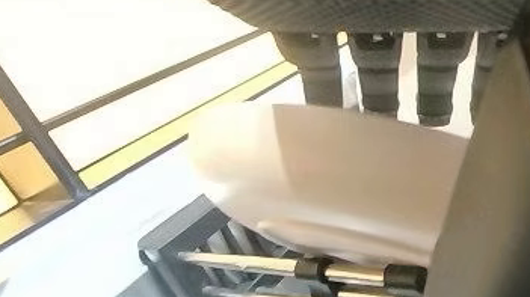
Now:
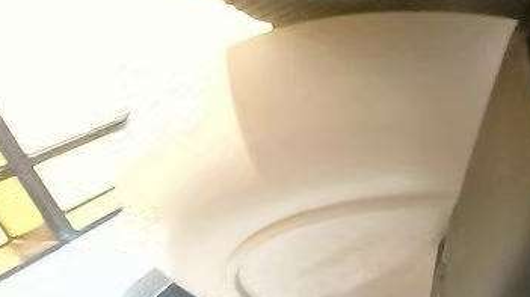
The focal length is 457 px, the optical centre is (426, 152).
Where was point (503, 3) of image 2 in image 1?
on the gripper
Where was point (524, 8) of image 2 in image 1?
on the gripper
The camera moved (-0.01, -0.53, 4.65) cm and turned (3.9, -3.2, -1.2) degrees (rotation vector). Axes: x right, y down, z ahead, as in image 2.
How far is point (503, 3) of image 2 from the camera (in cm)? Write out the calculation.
Match in image 1: it moves with the camera, so can't triangulate
Estimated depth ~ 6.7 cm
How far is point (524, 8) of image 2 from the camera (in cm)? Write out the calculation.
Match in image 1: it moves with the camera, so can't triangulate
Estimated depth ~ 6.6 cm
